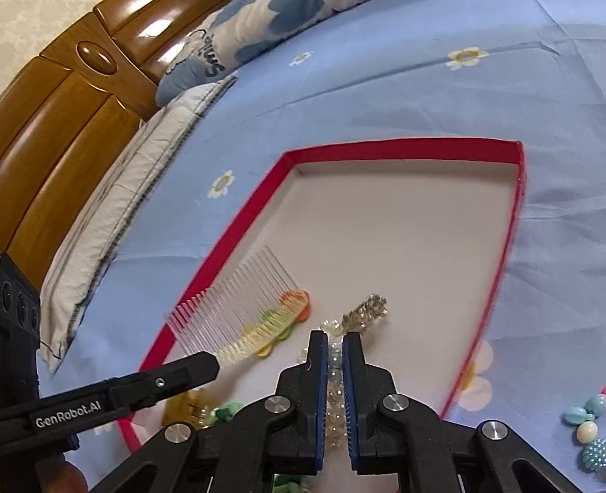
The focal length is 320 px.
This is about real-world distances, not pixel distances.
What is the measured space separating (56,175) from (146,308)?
2.486ft

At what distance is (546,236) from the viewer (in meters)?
0.14

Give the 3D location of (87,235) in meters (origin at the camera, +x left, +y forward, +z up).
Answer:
(0.420, 0.529, 0.025)

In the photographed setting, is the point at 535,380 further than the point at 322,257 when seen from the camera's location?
No

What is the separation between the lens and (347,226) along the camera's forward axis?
8.87 inches

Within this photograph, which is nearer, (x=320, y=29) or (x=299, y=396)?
(x=299, y=396)

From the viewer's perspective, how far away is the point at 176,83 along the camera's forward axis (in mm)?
807

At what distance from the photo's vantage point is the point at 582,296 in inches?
4.26

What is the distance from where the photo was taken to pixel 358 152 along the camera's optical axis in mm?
242

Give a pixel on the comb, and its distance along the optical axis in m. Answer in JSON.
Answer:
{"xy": [246, 311], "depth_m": 0.234}

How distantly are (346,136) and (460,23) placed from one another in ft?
0.78

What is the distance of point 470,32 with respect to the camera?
11.02 inches

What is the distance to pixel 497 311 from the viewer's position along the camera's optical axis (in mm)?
133

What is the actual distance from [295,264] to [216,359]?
89mm

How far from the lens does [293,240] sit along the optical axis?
251mm

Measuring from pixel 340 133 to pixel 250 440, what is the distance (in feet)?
0.94

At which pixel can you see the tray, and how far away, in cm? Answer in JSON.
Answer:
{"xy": [403, 151], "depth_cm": 21.4}

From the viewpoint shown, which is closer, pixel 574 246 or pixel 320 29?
pixel 574 246

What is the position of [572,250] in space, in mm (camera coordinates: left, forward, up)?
(-135, 122, -1)
